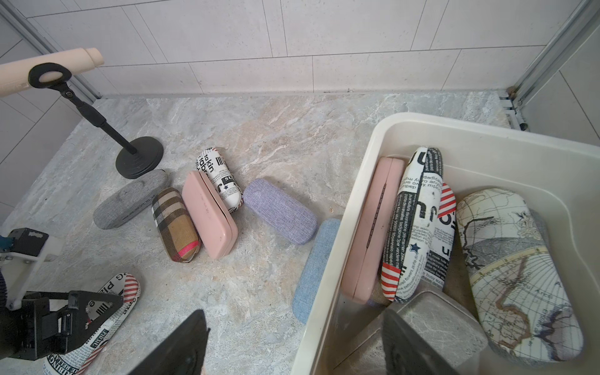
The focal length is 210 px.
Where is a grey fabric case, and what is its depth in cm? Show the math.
Position in the image: (126, 203)
Endpoints: (123, 187), (140, 211)
Span in pixels = √((140 − 123)² + (211 − 187)²) = 29 px
True span ≈ 6.2 cm
Depth = focal length × true span / span in pixels = 210 × 6.2 / 29 = 44.9 cm
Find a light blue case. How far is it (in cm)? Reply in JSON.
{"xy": [305, 294], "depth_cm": 30.9}
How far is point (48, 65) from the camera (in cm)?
33.7
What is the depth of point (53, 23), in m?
0.529
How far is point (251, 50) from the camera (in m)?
0.497
